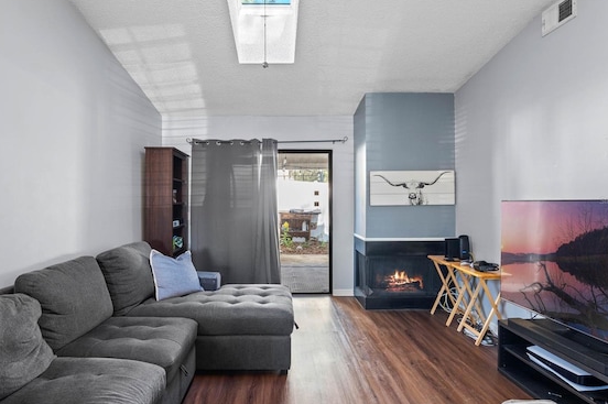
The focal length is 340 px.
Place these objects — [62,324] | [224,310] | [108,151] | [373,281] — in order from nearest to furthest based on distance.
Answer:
[62,324] < [224,310] < [108,151] < [373,281]

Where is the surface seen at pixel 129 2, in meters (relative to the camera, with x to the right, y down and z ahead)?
(-1.30, -1.49, 2.43)

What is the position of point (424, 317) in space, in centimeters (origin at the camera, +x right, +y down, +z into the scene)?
(131, 126, 375)

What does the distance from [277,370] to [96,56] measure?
115 inches

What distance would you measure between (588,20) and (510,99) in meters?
0.87

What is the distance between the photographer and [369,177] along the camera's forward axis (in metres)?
4.04

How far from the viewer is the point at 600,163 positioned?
2.15m

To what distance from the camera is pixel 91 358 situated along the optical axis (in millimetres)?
1679

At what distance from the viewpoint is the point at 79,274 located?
2025 millimetres

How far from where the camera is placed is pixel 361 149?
4229 millimetres

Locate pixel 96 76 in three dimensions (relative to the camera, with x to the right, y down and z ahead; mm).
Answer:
(-1752, -1058, 2733)

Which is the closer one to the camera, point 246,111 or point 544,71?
point 544,71

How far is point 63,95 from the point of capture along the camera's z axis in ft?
7.50

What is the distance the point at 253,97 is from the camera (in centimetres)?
399

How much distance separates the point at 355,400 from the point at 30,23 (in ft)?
10.1

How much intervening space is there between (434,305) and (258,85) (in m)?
3.16

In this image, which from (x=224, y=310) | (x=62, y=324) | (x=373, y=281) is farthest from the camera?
(x=373, y=281)

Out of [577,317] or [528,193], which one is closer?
[577,317]

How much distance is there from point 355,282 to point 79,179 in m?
3.44

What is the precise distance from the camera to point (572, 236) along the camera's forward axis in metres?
2.05

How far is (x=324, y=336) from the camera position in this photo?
125 inches

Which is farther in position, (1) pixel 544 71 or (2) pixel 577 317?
(1) pixel 544 71

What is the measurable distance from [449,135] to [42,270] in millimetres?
4133
